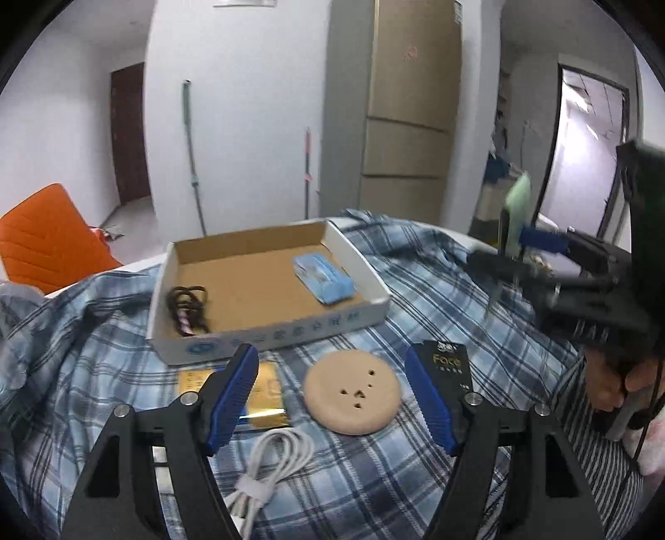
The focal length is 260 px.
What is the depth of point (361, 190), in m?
1.037
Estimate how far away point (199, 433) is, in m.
0.061
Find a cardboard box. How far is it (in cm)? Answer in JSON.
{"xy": [259, 304], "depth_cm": 28.5}
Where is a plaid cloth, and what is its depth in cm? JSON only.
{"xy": [363, 484], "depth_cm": 13.7}
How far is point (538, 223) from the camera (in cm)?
203.8
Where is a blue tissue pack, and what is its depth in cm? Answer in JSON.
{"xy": [328, 283], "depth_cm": 28.3}
